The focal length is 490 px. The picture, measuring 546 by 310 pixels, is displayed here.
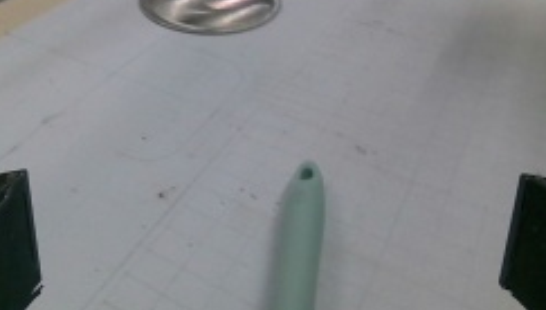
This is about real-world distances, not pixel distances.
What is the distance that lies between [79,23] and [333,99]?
0.26m

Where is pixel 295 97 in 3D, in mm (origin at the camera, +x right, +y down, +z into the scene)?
(17, -47, 404)

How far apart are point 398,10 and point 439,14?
0.04 m

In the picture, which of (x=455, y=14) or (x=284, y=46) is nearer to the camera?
(x=284, y=46)

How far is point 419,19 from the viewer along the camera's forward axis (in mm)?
528

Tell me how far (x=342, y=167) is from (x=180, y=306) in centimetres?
15.3

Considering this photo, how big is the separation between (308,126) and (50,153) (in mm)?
191

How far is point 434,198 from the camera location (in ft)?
1.10

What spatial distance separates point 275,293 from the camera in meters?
0.25

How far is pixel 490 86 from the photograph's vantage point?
44.3 cm

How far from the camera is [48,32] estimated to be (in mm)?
449

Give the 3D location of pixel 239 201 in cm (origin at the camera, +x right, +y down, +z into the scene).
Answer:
(-2.3, 3.0, 31.6)

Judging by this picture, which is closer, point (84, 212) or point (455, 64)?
point (84, 212)

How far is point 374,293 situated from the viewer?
0.907 feet

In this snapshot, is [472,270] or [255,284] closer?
[255,284]

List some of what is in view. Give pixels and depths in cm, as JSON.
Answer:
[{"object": "whisk", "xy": [290, 288], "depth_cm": 24.7}]

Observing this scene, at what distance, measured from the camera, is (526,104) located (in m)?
0.43

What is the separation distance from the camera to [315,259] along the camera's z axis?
0.27m
